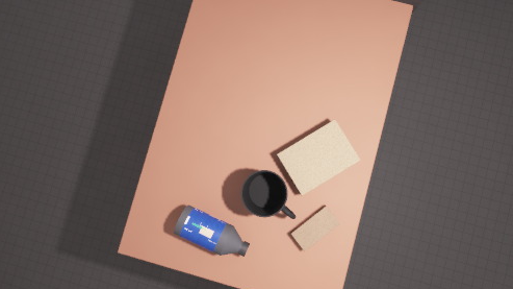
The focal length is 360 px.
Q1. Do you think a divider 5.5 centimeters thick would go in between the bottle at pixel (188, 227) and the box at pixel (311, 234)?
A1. Yes.

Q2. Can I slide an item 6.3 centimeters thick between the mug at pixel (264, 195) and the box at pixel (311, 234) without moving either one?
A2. No.

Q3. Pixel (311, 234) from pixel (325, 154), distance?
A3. 17.2 centimeters.

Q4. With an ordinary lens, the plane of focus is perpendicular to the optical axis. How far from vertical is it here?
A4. 85 degrees.

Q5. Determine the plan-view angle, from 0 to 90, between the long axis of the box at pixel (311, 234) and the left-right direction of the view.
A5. 38 degrees.

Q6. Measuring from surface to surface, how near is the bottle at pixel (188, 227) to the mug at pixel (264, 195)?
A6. 5.7 centimeters.

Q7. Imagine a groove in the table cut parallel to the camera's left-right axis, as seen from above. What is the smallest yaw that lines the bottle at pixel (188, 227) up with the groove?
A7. 25 degrees.

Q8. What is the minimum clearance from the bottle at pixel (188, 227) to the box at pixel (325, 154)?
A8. 15.0 centimeters.

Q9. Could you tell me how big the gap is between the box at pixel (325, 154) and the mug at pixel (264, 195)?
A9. 1.8 centimeters.

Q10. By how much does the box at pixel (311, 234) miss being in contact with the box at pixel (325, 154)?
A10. 4.7 centimeters.

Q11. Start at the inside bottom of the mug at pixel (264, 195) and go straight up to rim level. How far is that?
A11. 10.0 centimeters.

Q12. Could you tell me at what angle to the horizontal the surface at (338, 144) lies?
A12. 0 degrees.

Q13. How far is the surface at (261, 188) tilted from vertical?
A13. 90 degrees.

